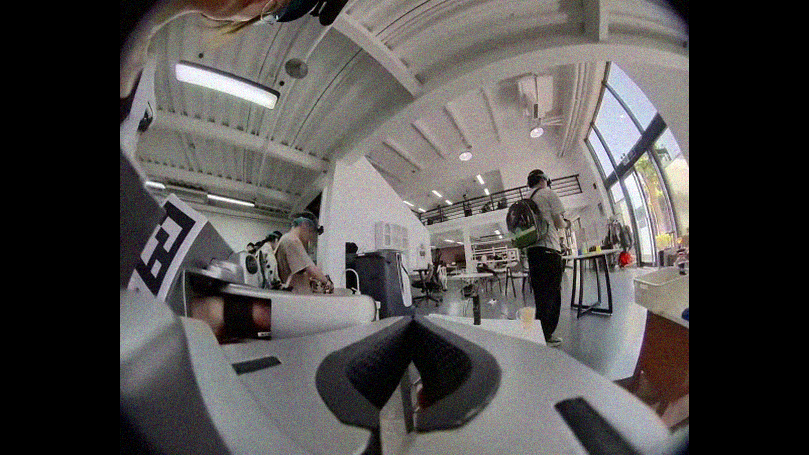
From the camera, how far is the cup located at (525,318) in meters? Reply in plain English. The depth is 0.55 metres.
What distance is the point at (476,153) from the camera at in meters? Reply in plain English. I'd say 6.60 metres.
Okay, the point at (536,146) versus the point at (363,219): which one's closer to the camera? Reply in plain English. The point at (363,219) sits closer.
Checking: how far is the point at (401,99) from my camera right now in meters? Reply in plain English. Approximately 1.36 metres.
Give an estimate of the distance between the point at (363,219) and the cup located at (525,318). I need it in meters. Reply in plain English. My estimate is 3.23 metres.
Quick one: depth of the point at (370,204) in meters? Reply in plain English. That's 3.61 metres.
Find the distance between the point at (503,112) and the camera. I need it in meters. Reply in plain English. 4.33 metres from the camera.
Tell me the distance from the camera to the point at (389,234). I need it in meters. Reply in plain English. Depth: 3.65 metres.
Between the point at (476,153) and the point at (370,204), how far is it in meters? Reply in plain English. About 6.05 metres apart.
